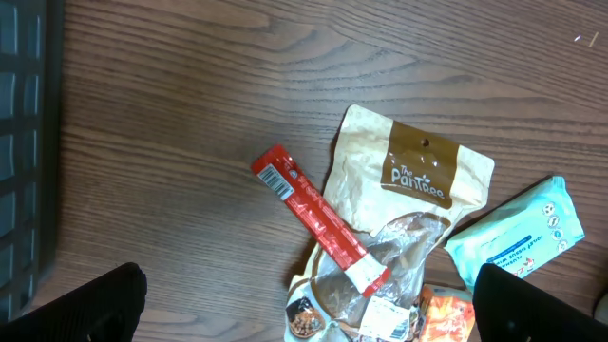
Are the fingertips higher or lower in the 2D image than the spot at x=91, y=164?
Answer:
Lower
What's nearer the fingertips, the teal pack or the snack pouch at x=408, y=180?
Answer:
The snack pouch
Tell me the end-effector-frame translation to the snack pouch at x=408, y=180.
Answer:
Right: 0.089 m, down: 0.052 m and forward: 0.164 m
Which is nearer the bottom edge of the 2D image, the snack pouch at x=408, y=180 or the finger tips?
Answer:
The finger tips
